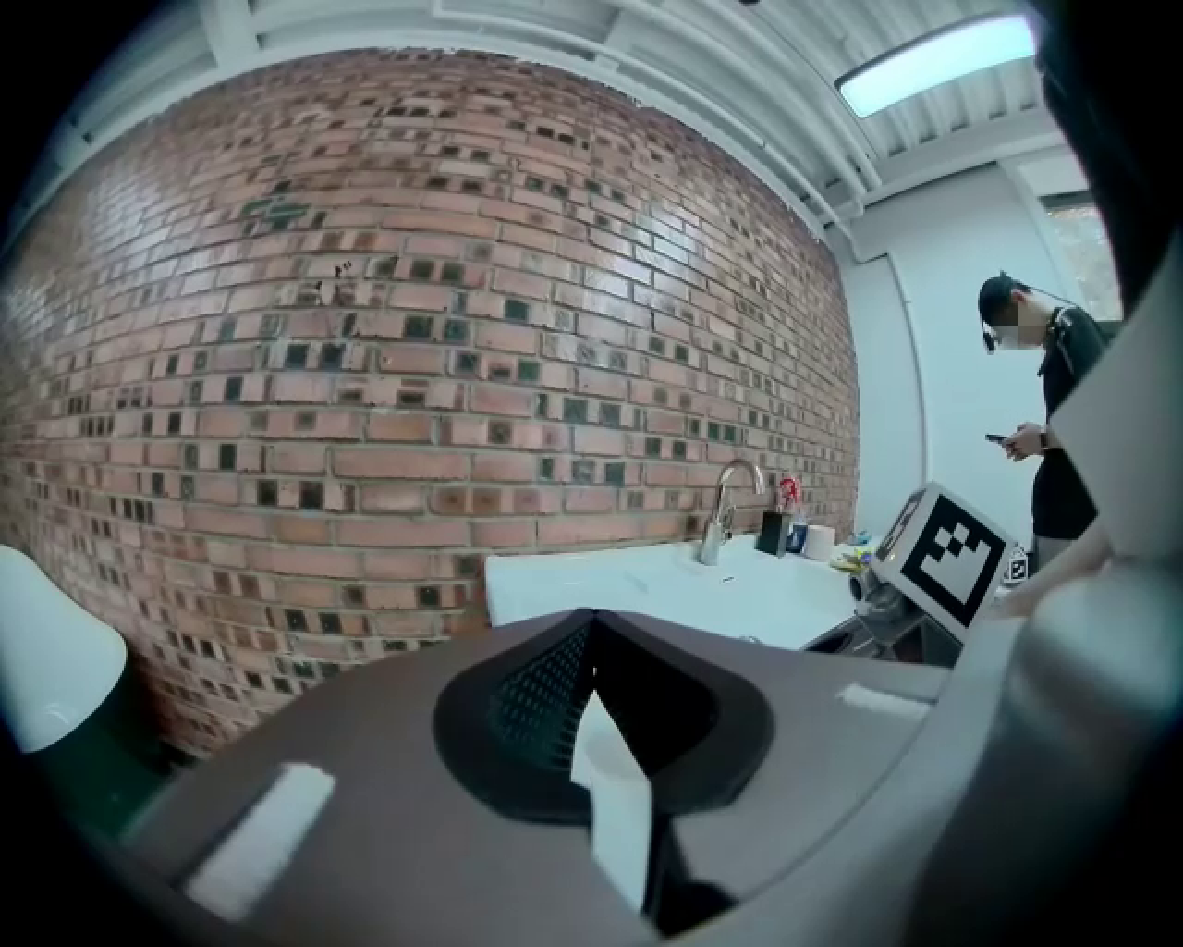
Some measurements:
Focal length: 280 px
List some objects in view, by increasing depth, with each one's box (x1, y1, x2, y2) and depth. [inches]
silver faucet: [699, 459, 765, 566]; 24.6 in
white cup: [802, 525, 835, 562]; 26.8 in

